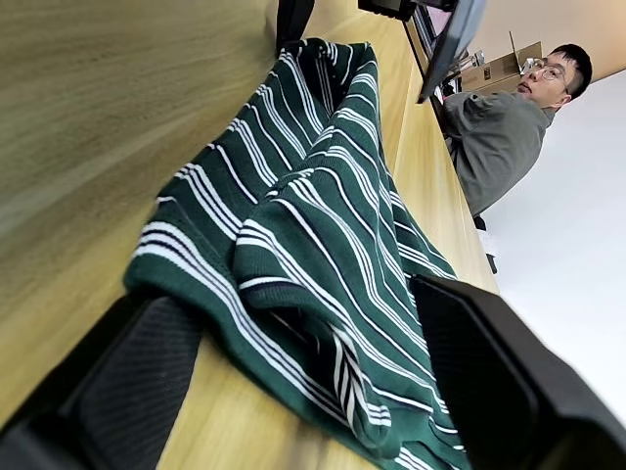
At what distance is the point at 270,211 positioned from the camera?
11.0cm

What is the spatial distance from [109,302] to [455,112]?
1.235m

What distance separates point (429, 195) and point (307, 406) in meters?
0.397

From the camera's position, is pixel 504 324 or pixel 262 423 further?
pixel 262 423

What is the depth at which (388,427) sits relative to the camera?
0.129 meters

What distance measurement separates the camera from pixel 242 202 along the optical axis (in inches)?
4.48

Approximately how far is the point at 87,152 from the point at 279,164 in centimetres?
7.5

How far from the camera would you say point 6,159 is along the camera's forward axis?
6.8cm

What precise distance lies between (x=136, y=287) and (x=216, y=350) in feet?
0.106

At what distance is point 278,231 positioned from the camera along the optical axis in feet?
0.356

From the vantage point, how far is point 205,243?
9.7 cm

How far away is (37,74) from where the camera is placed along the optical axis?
77 millimetres

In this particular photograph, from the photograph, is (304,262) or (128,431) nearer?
(128,431)

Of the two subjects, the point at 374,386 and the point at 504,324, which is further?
the point at 374,386

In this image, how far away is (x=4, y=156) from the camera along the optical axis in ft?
0.221

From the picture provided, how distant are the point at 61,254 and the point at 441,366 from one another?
100 mm

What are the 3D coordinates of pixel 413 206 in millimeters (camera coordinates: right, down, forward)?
(122, -58, 360)

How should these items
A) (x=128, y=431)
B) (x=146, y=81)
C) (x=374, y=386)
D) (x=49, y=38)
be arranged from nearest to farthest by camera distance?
(x=128, y=431) → (x=49, y=38) → (x=146, y=81) → (x=374, y=386)

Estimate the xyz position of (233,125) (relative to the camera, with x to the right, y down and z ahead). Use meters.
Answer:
(-0.035, -0.056, 0.130)

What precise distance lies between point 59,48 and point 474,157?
117.0cm

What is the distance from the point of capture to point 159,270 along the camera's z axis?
0.084 m

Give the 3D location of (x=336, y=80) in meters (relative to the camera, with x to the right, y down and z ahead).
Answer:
(0.016, -0.117, 0.202)

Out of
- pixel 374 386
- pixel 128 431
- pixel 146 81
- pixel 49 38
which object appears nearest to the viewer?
pixel 128 431
